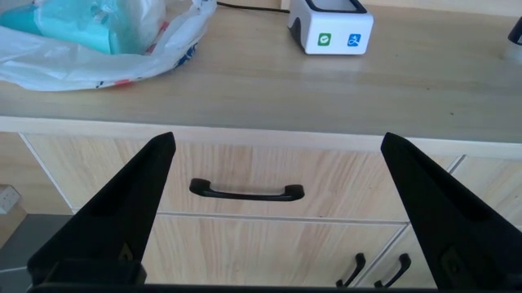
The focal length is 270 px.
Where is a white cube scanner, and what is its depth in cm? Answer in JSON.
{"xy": [330, 24], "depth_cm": 35.8}
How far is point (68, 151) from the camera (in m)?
0.28
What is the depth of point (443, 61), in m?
0.39
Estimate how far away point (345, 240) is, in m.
0.40
